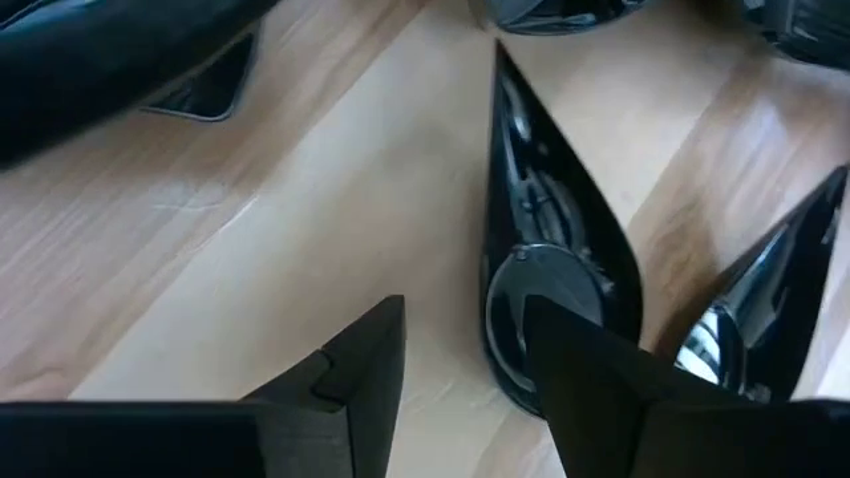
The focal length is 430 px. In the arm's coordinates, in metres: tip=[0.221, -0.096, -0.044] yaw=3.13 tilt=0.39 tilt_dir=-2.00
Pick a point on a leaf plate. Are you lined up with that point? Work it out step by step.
Leaf plate: pixel (551, 254)
Spot straight below the gripper: (467, 318)
Offset right in the image ≈ 0.022 m
Offset up in the image ≈ 0.016 m
Image right, in the arm's axes = (cos(yaw), sin(yaw)) = (cos(3.13), sin(3.13)) = (-1.000, 0.012)
Image up, in the arm's axes = (-sin(yaw), cos(yaw)) = (-0.012, -1.000)
Move = offset right × image right + offset up × image up = 0.022 × (-1.000, 0.012) + 0.016 × (-0.012, -1.000) = (-0.022, -0.016) m
New position = tip + move = (0.221, -0.096) + (-0.022, -0.016) = (0.199, -0.112) m
Distance to move = √((-0.022)² + (-0.016)²) = 0.027 m
Lined up (within 0.02 m)? 0.027 ≥ 0.02, so no
